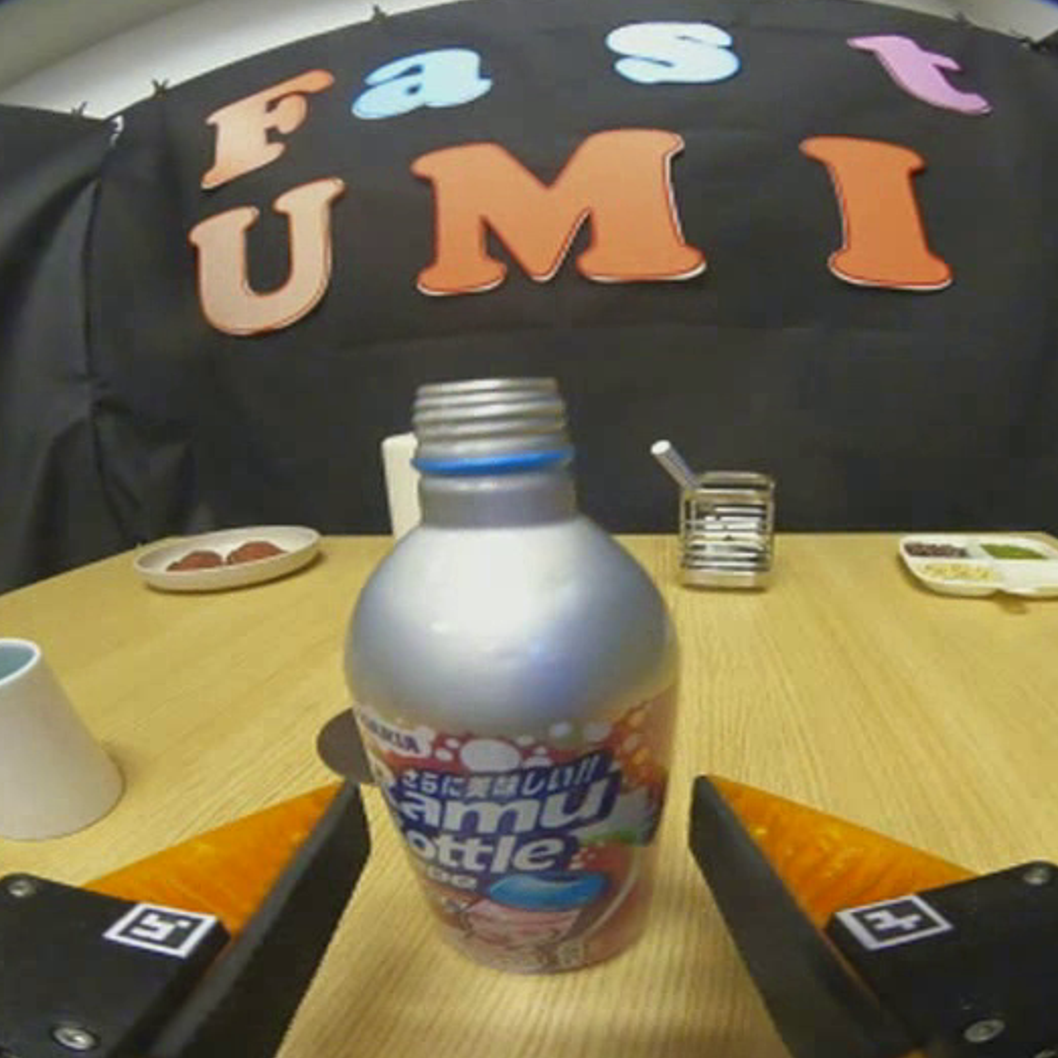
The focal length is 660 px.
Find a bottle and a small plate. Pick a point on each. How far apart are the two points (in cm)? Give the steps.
Bottle: pixel (513, 647), depth ≈ 11.6 cm
Small plate: pixel (153, 556), depth ≈ 67.3 cm
Offset in the image plane ≈ 40.5 cm
Depth offset = 67.3 − 11.6 = 55.7 cm
Distance = √(offset in the image plane² + depth offset²) = √(40.5² + 55.7²) = 68.9 cm
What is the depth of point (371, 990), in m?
0.155
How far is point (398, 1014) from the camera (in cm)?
14.5
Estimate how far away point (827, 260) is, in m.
0.676
